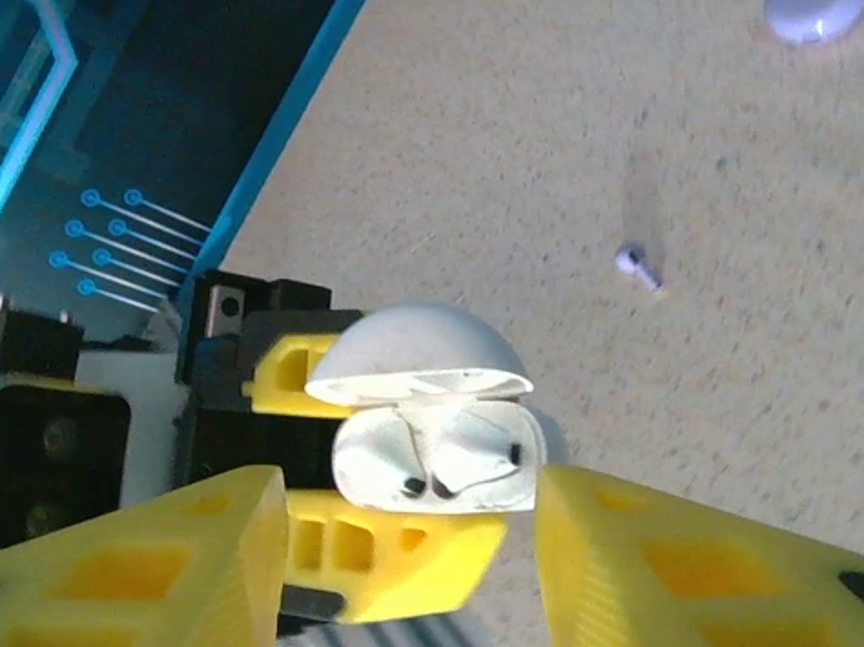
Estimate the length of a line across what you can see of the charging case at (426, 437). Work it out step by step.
Physical size ≈ 4.1 cm
Opposite edges: (426, 305), (426, 513)
Size in the image = 513 − 305 = 208 px
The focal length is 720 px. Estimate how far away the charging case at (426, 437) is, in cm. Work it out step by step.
Depth = focal length × physical size / size in the image = 720 × 4.1 / 208 = 14.2 cm
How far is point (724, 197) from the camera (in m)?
0.375
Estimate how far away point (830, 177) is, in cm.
34.0
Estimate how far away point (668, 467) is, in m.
0.344
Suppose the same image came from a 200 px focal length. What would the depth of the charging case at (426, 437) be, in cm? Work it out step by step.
Depth = focal length × physical size / size in the image = 200 × 4.1 / 208 = 3.9 cm
